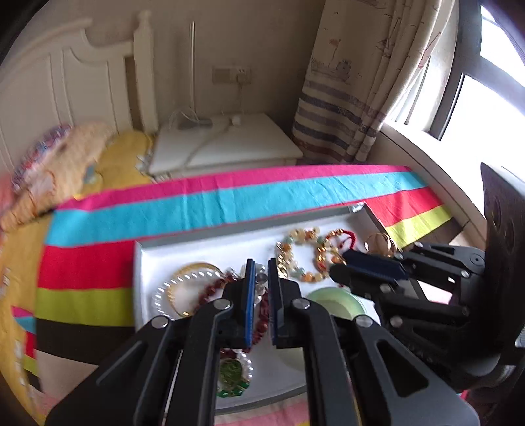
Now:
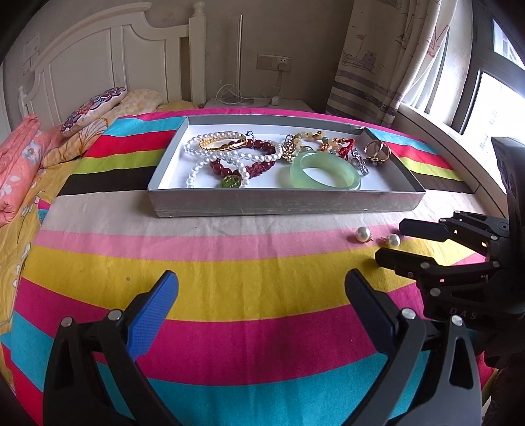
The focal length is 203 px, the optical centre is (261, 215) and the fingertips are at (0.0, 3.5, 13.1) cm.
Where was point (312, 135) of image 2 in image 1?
[303, 234]
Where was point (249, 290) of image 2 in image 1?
out of view
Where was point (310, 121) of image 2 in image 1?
[300, 216]
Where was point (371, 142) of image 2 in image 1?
[376, 235]
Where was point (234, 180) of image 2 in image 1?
[232, 365]
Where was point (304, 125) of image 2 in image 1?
[293, 222]
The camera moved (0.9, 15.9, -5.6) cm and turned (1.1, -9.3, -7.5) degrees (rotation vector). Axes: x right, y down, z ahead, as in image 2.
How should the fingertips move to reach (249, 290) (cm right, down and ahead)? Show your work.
Same point in image 1: out of view, so can't triangulate
Depth ≈ 13.1 cm
Right of the camera ≈ -0.8 cm
Down from the camera ≈ 5.1 cm
From the fingertips = (right, down, depth) − fingertips = (-0.8, 5.1, 13.1) − (0.0, 3.5, 13.1) = (-0.8, 1.6, 0.0) cm
Between the fingers? maybe
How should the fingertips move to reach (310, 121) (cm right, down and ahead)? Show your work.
Same point in image 1: (300, 216)
Lens distortion: too large to triangulate
Depth ≈ 28.2 cm
Right of the camera ≈ 7.6 cm
Down from the camera ≈ -14.5 cm
From the fingertips = (right, down, depth) − fingertips = (7.6, -14.5, 28.2) − (0.0, 3.5, 13.1) = (7.6, -18.0, 15.1) cm
Between the fingers? no
